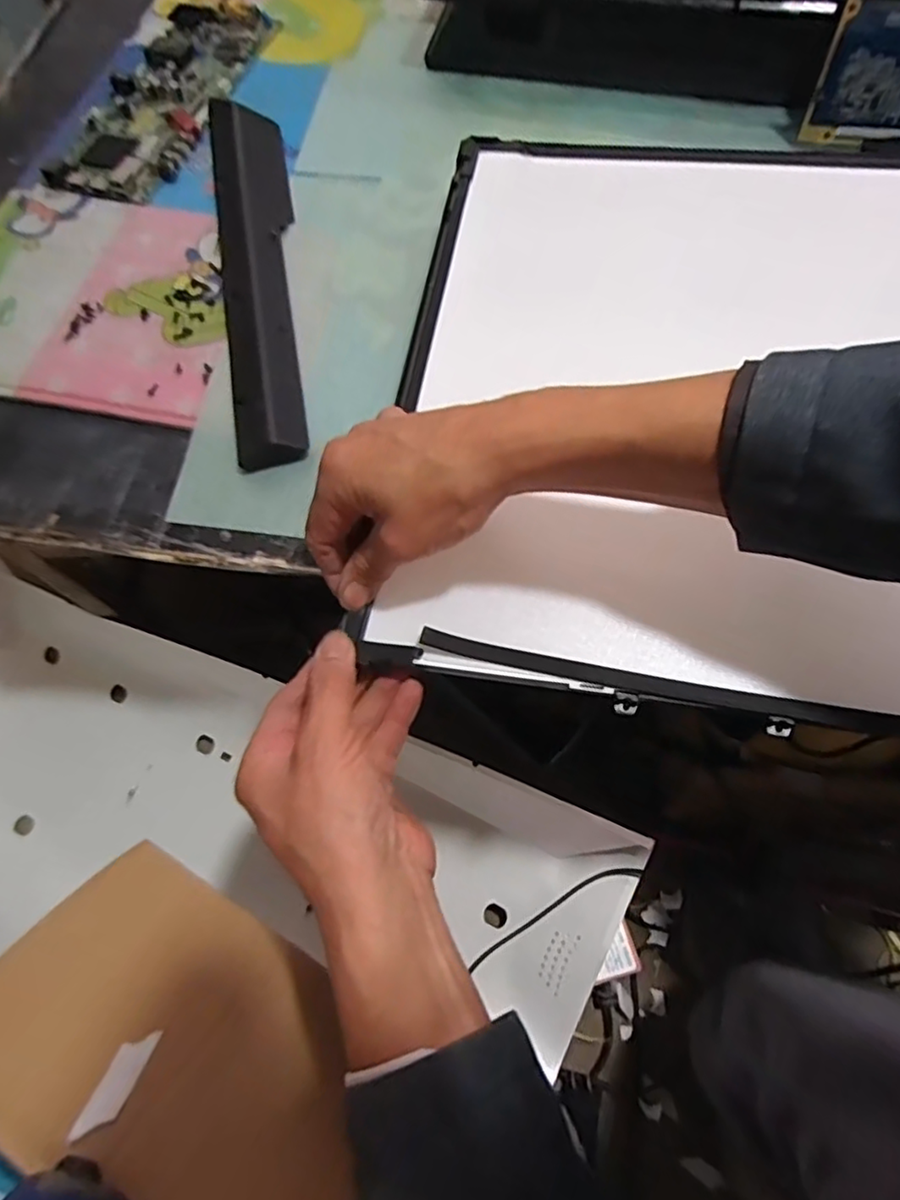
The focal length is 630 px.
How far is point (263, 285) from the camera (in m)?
0.478
